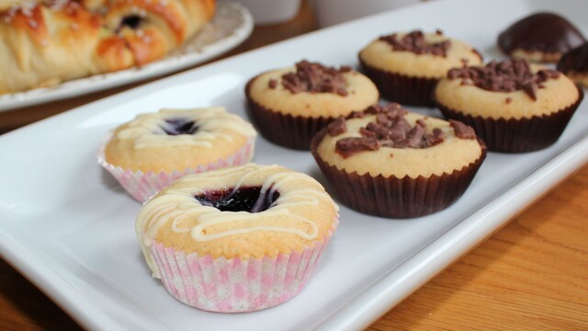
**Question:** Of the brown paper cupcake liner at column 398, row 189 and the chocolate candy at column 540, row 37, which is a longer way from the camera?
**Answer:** chocolate candy

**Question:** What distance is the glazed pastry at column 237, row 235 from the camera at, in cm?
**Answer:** 34.2

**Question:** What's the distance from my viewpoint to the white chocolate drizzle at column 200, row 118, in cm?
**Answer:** 43.5

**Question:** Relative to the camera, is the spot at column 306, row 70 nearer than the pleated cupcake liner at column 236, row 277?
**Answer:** No

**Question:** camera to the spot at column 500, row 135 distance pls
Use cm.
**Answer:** 45.1

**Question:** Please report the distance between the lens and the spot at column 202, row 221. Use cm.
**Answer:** 34.7

